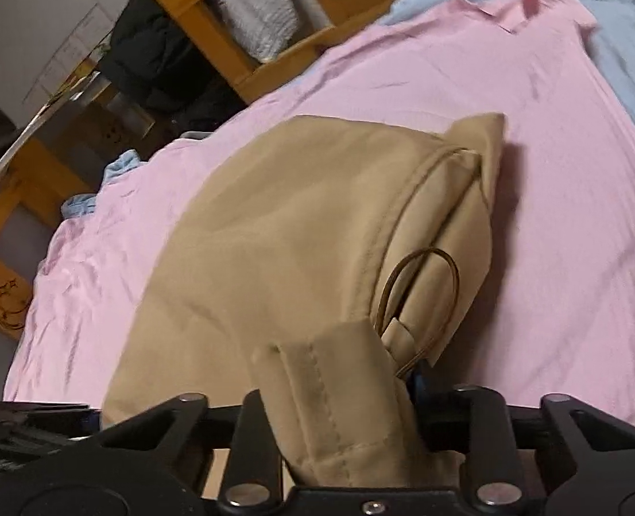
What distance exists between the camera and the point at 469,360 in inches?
7.02

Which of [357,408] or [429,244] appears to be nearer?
[357,408]

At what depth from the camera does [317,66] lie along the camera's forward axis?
0.522 metres

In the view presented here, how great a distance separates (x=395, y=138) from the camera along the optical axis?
0.190 meters

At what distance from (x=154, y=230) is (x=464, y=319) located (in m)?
0.438

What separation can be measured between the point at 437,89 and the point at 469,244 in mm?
247

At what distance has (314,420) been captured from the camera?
74 mm

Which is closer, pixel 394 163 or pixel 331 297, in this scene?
pixel 331 297

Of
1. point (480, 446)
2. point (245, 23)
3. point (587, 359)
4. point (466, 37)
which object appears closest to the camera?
point (480, 446)

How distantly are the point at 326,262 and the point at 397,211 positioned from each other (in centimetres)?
3.3

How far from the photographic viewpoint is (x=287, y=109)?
501 mm

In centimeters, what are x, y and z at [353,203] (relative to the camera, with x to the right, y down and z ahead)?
(1.5, -2.2, 17.5)

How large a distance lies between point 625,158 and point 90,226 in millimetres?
733

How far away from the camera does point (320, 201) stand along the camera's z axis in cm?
18.5

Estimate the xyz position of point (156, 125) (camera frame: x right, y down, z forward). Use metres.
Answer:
(-0.480, -0.383, 1.158)

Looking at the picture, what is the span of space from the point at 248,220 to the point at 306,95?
0.339m

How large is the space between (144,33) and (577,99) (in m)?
0.930

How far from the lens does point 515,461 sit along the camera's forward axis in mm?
59

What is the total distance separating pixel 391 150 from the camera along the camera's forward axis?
7.32 inches

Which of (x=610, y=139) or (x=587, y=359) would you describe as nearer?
(x=587, y=359)

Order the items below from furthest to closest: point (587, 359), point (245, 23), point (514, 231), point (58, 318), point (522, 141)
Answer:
point (245, 23) → point (58, 318) → point (522, 141) → point (514, 231) → point (587, 359)

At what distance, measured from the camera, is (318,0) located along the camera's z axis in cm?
50.7

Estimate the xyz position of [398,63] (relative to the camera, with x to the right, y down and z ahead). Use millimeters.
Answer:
(81, -206, 415)
